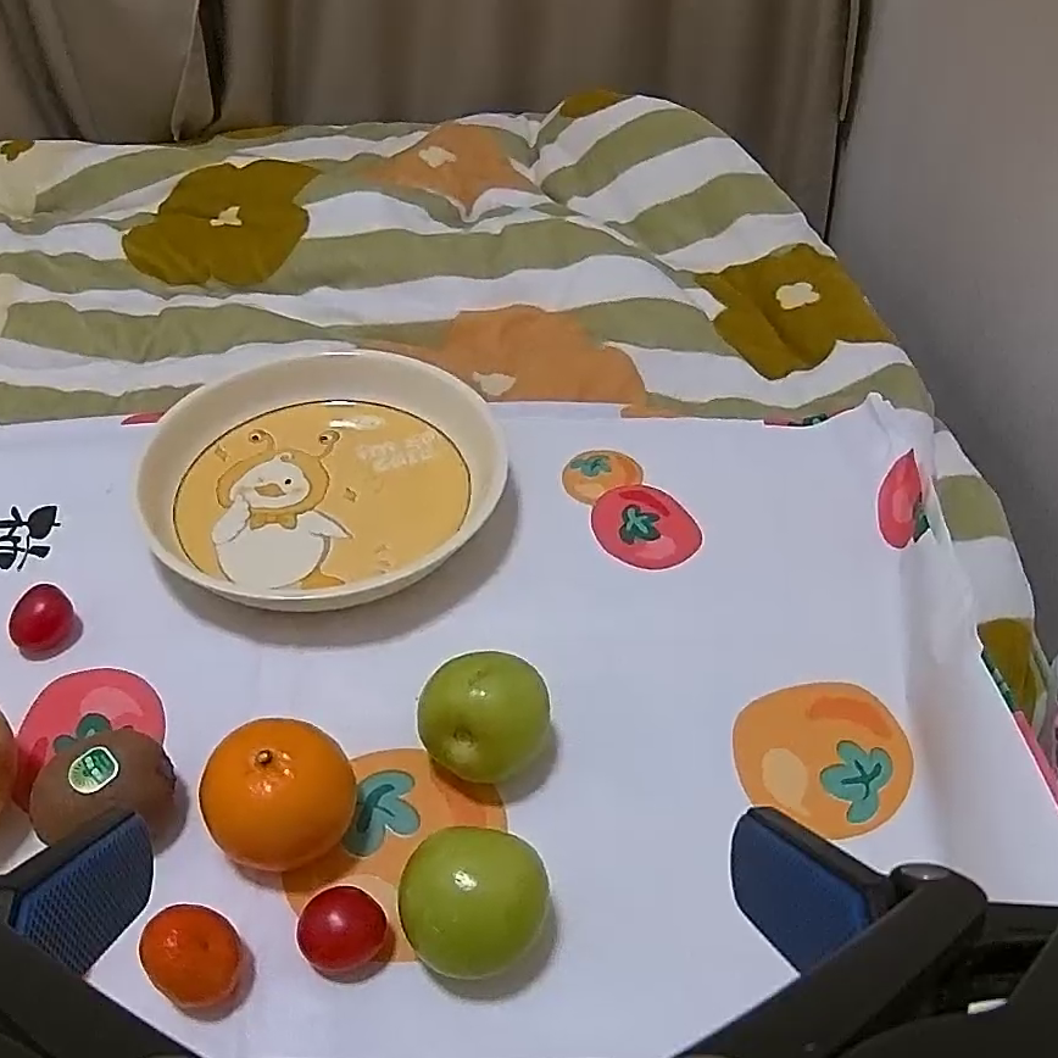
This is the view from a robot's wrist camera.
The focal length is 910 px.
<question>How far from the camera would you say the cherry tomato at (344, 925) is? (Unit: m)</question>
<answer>The depth is 0.315 meters.</answer>
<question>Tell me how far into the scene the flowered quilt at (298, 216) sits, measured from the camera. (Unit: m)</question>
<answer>The flowered quilt at (298, 216) sits about 1.000 meters away.</answer>
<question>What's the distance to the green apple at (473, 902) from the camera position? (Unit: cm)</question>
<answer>The depth is 30.1 centimeters.</answer>
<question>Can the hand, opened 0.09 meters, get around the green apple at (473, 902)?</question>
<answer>yes</answer>
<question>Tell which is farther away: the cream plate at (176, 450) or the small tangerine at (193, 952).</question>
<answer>The more distant is the cream plate.</answer>
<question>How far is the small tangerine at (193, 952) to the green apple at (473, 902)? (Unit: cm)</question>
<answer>Roughly 10.2 centimeters.</answer>
